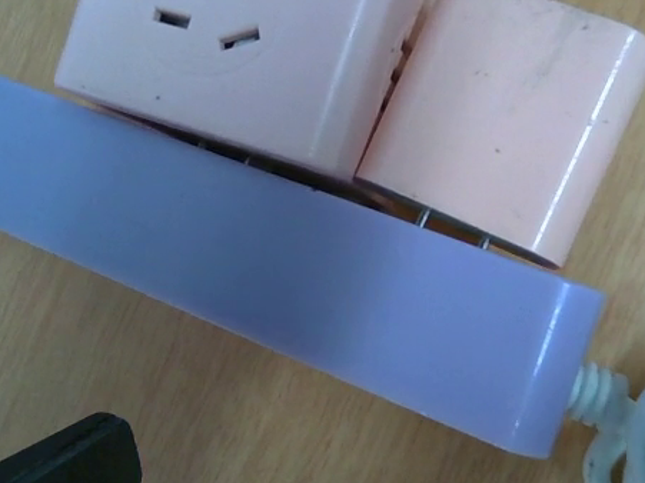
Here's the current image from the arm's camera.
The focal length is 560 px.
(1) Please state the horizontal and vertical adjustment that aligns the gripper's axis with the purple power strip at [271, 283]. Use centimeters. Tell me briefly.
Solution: Move 2.3 centimeters to the left and 2.1 centimeters up.
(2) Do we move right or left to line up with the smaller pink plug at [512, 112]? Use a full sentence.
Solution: To line up with the smaller pink plug at [512, 112], the gripper must shift right.
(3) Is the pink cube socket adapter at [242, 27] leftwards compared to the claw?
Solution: Yes
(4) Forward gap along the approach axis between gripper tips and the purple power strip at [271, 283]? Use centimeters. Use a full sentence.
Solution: The fingertips would draw even with the purple power strip at [271, 283] after a forward move of 1.9 centimeters.
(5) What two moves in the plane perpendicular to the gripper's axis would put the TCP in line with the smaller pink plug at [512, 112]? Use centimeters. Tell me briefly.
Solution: Move 2.0 centimeters to the right and 5.1 centimeters up.
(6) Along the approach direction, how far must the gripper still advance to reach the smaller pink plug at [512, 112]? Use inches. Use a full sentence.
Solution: Along the tool axis, the smaller pink plug at [512, 112] sits beyond the tool tip by 1.1 inches.
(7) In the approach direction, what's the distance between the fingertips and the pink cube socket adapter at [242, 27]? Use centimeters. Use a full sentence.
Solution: The approach depth from the fingertips to the pink cube socket adapter at [242, 27] is about 3.4 centimeters.
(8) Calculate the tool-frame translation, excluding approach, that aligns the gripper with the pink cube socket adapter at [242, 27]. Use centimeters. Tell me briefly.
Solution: You'd move 2.8 centimeters to the left and 6.4 centimeters up.
